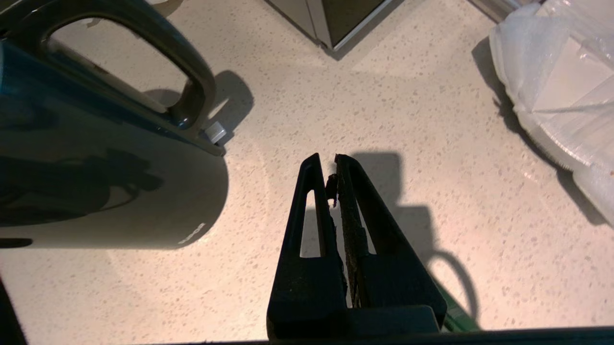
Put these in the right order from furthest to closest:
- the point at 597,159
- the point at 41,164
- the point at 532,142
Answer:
the point at 532,142 > the point at 597,159 > the point at 41,164

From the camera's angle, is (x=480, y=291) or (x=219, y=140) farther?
(x=219, y=140)

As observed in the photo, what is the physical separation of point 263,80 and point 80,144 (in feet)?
0.700

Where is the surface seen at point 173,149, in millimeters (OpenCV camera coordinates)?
(-108, -19, 248)

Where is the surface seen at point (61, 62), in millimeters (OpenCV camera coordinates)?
(-135, -61, 167)

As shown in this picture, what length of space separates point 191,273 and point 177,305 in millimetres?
33

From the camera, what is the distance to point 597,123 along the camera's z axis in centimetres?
23.7

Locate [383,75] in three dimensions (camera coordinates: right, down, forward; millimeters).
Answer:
(79, -102, 322)

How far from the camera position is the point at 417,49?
32.2 centimetres

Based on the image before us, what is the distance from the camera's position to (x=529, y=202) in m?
0.268

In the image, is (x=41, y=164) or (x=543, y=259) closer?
(x=41, y=164)

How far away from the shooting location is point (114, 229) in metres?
0.222

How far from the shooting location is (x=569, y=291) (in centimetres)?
25.0

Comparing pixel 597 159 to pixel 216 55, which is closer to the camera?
pixel 597 159

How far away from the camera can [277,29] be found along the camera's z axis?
0.365 m

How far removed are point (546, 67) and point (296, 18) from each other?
0.778ft

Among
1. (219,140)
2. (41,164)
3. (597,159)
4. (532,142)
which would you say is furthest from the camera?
(219,140)

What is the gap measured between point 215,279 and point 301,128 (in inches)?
6.89

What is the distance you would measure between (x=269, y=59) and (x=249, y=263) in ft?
0.745

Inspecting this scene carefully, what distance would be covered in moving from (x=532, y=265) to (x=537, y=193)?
6.2 centimetres

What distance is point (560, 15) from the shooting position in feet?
0.857

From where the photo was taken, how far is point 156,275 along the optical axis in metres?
0.318

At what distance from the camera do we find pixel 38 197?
162 millimetres
